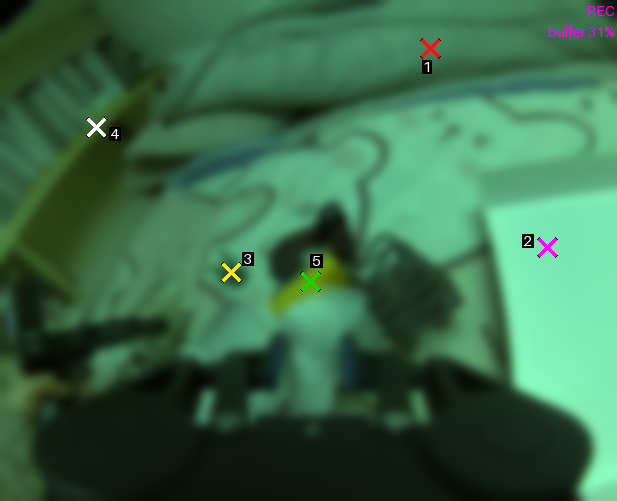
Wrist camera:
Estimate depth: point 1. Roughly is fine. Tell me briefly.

The camera is separated from point 1 by 16 inches.

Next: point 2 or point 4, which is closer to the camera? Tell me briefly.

Comparing point 2 and point 4, the smaller distance from the camera belongs to point 2.

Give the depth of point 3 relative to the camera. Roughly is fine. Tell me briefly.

Point 3 is at a depth of 14 inches.

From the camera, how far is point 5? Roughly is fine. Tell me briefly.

Point 5 lies at roughly 10 inches from the camera.

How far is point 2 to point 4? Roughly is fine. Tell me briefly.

The distance from point 2 to point 4 is 39 inches.

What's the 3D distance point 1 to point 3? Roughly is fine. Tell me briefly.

As the crow flies, point 1 to point 3 is 22 inches.

